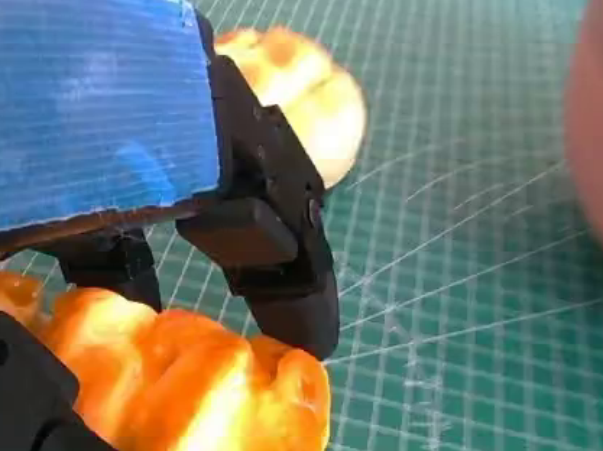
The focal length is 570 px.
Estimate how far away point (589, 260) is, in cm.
21.9
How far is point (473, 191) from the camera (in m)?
0.243
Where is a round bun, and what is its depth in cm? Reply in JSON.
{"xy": [308, 80], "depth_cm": 21.7}
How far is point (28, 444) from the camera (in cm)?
8.5
